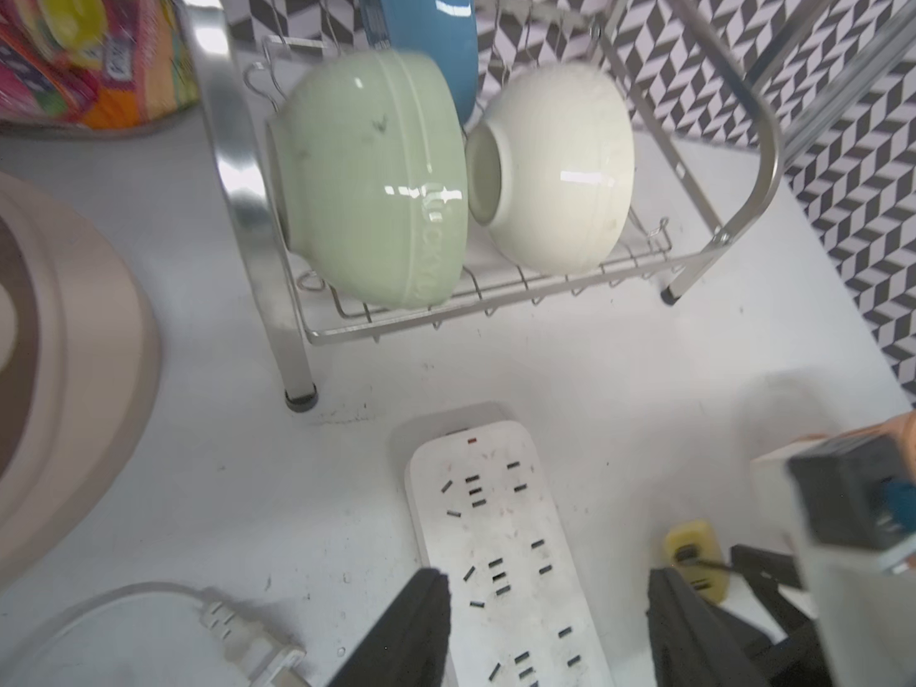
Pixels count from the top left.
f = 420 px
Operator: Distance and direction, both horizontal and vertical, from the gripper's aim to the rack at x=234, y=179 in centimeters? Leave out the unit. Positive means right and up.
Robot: (-9.0, 6.6)
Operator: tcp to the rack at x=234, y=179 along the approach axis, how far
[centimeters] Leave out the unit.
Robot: 7.9
